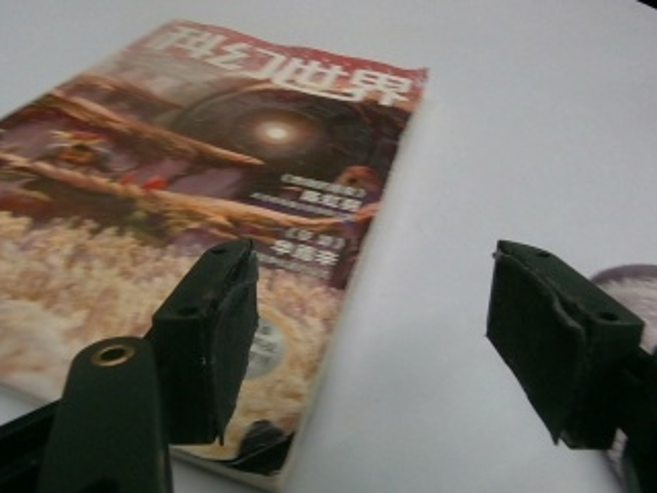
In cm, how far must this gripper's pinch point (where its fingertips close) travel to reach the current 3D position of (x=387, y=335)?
5.8

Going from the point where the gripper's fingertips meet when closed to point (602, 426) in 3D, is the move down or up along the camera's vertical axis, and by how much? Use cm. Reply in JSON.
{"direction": "down", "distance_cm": 2.2}

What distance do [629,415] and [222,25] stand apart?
354 mm

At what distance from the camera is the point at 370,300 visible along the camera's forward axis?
174 mm

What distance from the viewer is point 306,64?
29.2 centimetres

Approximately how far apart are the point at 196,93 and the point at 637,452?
0.821ft

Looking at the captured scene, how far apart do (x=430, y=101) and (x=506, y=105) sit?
0.183ft

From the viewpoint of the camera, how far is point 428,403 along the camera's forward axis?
148 mm

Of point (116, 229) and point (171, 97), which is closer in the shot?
point (116, 229)

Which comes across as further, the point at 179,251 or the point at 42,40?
the point at 42,40

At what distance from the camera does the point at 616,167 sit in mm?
270

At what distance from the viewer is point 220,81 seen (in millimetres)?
264

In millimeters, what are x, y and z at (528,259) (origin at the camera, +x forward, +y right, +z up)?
(89, 40, -3)

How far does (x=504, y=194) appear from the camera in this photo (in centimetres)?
23.4

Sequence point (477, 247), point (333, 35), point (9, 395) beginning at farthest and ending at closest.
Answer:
point (333, 35) → point (477, 247) → point (9, 395)

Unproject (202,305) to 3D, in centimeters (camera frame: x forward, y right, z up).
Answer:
(7.2, -2.0, -0.9)

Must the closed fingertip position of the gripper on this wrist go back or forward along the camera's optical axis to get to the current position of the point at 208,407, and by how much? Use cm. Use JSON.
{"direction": "back", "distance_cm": 4.1}

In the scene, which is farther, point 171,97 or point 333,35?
point 333,35

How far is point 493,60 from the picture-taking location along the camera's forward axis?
14.10 inches

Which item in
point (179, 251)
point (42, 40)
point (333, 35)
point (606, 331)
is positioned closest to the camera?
point (606, 331)

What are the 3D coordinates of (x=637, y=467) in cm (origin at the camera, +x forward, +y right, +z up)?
(6.4, 4.5, -3.2)

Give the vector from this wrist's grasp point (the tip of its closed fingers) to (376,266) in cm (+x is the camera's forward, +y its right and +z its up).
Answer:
(7.4, 1.0, -0.1)

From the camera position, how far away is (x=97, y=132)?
21.5cm

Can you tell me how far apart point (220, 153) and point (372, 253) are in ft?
0.294

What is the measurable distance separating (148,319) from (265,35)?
0.257m

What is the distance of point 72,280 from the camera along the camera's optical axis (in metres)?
0.155

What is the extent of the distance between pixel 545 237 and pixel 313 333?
5.19 inches
